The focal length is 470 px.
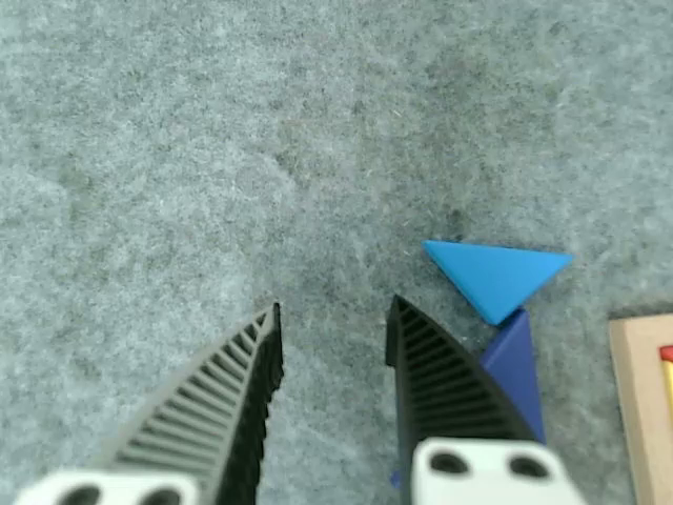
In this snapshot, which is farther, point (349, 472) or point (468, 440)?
point (349, 472)

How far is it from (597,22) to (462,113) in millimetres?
64

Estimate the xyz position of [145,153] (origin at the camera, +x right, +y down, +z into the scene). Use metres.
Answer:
(-0.064, -0.035, 0.162)

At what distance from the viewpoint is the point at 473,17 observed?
176 millimetres

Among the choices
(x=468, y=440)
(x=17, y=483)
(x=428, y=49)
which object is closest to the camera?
(x=468, y=440)

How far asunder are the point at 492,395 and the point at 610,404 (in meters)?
0.089

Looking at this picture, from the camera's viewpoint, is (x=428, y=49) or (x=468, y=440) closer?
(x=468, y=440)

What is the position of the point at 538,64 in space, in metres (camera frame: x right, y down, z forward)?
(0.074, -0.069, 0.173)

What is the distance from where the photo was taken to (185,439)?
8.2cm

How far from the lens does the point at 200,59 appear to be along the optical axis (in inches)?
6.67

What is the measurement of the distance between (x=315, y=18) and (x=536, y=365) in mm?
143

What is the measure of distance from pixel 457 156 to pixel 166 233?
0.103m

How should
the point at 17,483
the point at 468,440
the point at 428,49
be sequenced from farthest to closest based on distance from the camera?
the point at 428,49
the point at 17,483
the point at 468,440

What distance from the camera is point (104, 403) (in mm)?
147

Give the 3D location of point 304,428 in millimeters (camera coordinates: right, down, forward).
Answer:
(-10, 54, 148)

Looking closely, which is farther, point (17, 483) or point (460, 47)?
point (460, 47)

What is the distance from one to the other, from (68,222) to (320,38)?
107 millimetres

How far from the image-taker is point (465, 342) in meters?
0.155

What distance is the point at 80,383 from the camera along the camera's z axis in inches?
5.81

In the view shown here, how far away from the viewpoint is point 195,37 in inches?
6.72

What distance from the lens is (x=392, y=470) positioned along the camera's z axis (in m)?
0.147

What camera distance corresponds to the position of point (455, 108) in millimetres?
169
